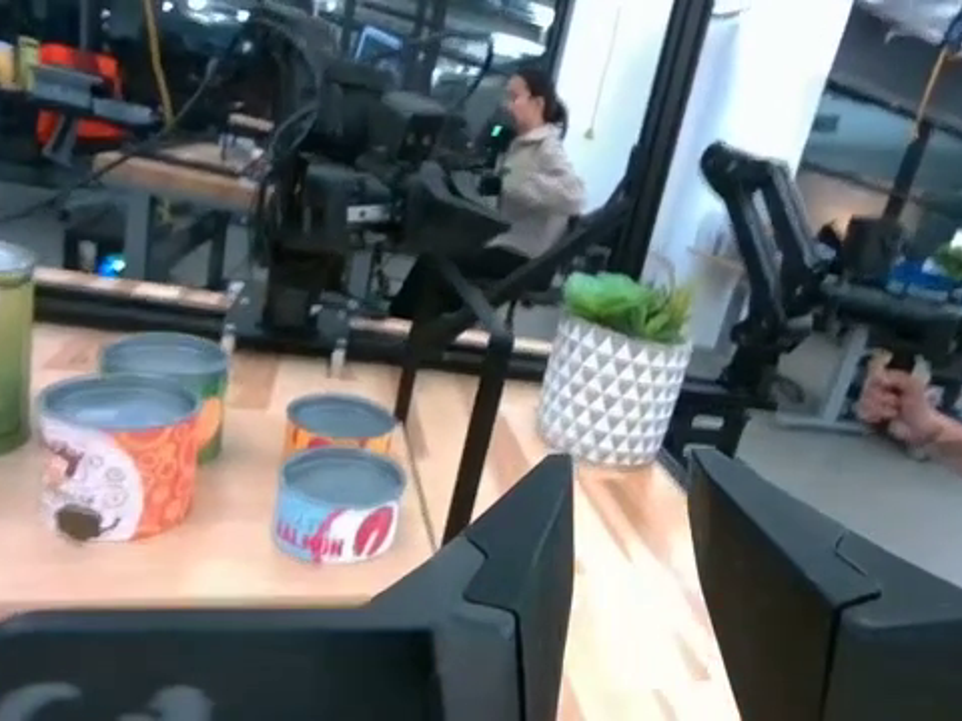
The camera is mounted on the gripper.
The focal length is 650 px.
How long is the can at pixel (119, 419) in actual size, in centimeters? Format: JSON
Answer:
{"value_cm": 8.0}
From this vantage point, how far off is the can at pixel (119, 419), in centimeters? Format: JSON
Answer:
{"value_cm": 28.6}
